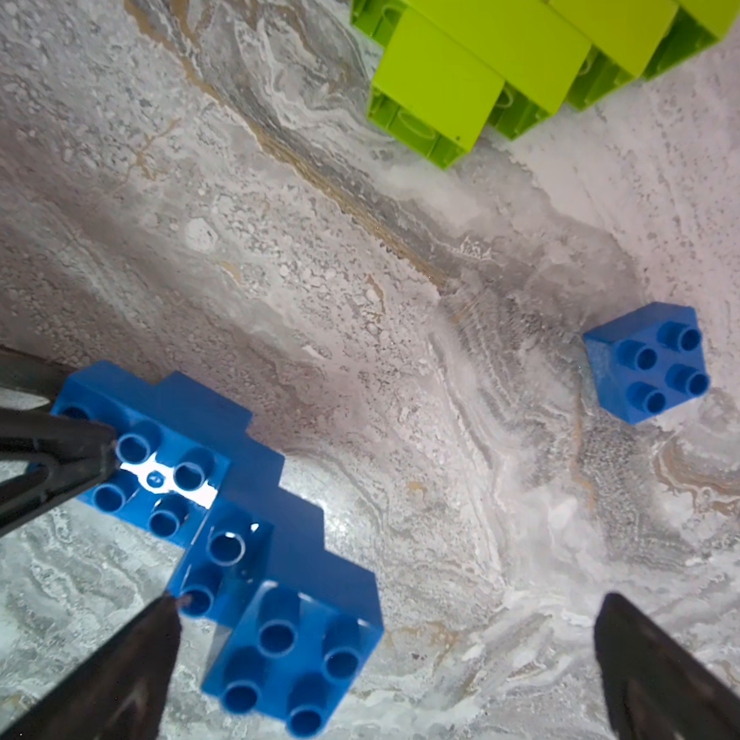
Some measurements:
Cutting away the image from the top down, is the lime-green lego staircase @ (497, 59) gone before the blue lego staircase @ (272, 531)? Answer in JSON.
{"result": "yes"}

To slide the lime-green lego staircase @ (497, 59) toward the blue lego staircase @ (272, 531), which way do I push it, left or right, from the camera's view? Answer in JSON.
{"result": "left"}

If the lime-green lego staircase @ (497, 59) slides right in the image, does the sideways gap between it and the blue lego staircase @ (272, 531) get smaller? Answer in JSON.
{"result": "no"}

